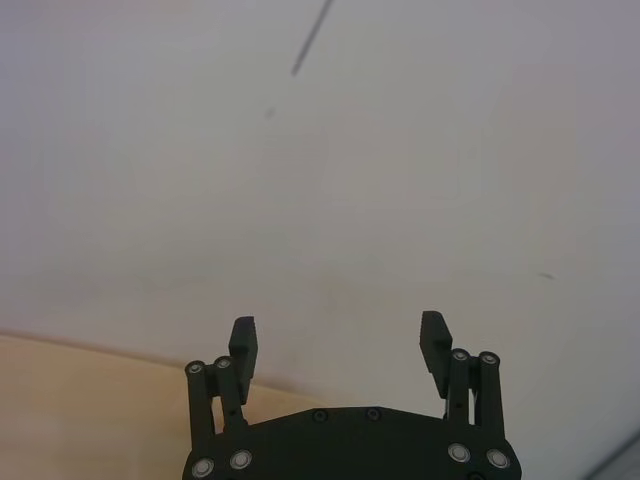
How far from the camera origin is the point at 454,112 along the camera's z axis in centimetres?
21.2

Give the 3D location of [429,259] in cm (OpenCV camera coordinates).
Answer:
(7.2, 1.3, 26.3)

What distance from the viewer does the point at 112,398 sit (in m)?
0.297

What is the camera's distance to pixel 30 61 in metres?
0.191

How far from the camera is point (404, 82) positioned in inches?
8.00

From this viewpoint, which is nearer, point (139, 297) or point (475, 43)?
point (475, 43)

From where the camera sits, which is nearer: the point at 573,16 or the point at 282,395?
the point at 573,16

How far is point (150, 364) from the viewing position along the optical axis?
28.9 cm

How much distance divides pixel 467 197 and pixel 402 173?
4.6 centimetres

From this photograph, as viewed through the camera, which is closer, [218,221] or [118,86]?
[118,86]

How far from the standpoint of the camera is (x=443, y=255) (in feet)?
0.862

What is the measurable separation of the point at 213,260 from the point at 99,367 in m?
0.128

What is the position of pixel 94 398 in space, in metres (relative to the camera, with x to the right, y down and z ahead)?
(-0.172, 0.120, 0.294)

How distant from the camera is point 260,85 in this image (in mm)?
202

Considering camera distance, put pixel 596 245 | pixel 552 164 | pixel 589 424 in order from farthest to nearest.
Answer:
pixel 589 424 → pixel 596 245 → pixel 552 164

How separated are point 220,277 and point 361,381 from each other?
14.3 cm

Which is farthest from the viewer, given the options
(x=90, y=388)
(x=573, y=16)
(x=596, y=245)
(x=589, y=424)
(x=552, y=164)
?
(x=589, y=424)

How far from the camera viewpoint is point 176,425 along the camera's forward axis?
307 millimetres

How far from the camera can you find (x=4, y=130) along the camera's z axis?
208mm

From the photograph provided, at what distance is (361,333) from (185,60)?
0.686 ft

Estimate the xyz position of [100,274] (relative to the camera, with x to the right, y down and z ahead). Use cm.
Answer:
(-14.7, 2.3, 25.9)

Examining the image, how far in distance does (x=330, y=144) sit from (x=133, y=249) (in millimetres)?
141

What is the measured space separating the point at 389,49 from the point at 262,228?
12.3 centimetres
